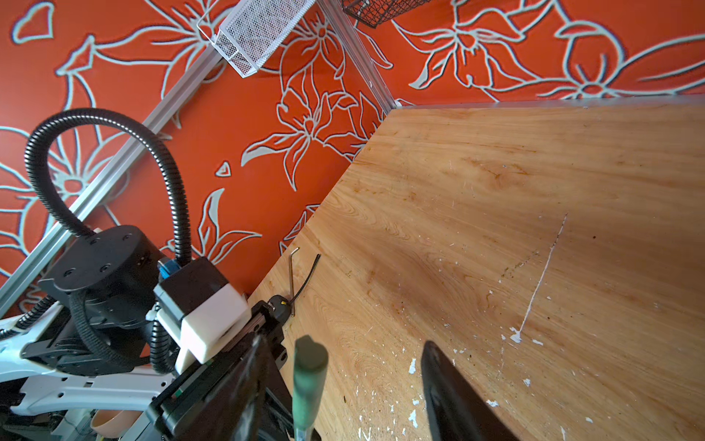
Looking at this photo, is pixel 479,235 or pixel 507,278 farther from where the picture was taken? Pixel 479,235 is further.
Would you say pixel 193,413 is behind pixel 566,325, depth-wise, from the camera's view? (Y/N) N
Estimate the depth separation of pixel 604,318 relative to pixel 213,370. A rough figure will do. The gap is 84 millimeters.
